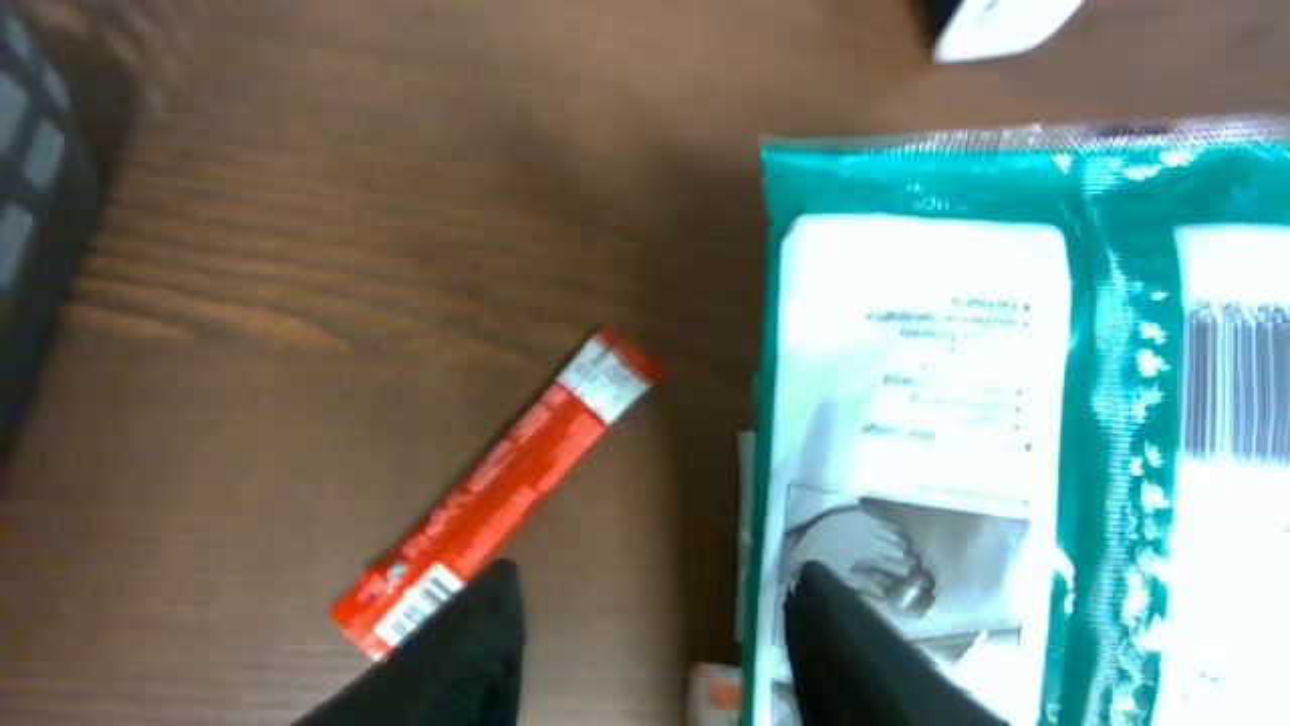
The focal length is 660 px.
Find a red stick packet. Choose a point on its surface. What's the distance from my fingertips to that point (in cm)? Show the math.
Where the fingertips would meet: pixel (642, 595), depth ≈ 9.5 cm
Red stick packet: pixel (428, 567), depth ≈ 24.7 cm
Ahead = object depth - fingertip depth = 24.7 - 9.5 = 15.2 cm
Right of the fingertips ≈ -8.3 cm
Down from the fingertips ≈ 4.4 cm
Straight-line distance = √(ahead² + right² + down²) = √(15.2² + (-8.3)² + 4.4²) = 17.9 cm
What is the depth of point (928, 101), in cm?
37.0
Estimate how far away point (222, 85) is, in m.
0.29
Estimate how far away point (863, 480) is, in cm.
16.2
